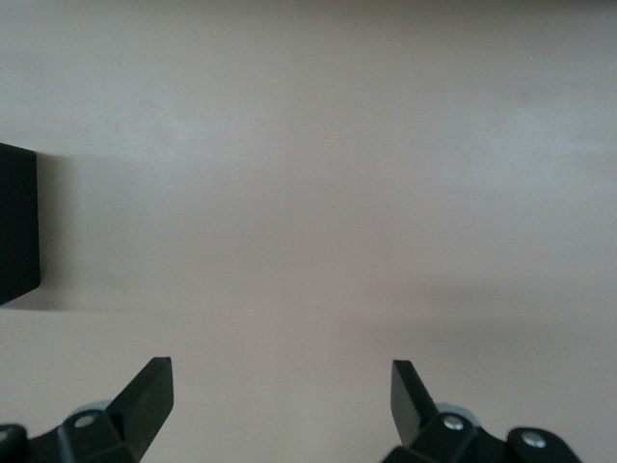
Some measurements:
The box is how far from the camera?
54.1 cm

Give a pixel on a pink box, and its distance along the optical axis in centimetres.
There isn't a pink box in this view.

